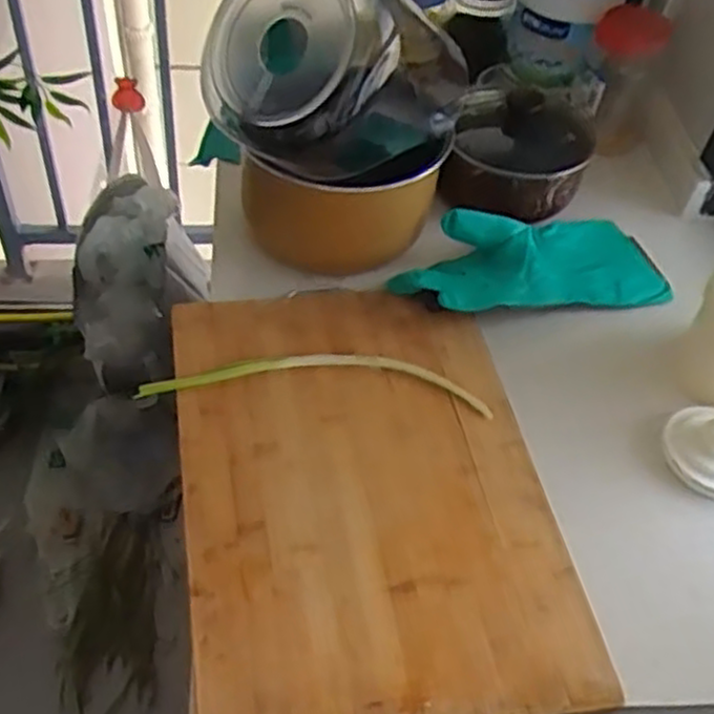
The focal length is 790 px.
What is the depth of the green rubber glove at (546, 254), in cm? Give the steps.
Edges: (389, 279), (670, 300)
Physical span ≈ 30.4 cm
Span in the image = √((670 - 389)² + (300 - 279)²) = 282 px
Distance = focal length · physical span / span in the image = 790 · 30.4 / 282 = 85.2 cm
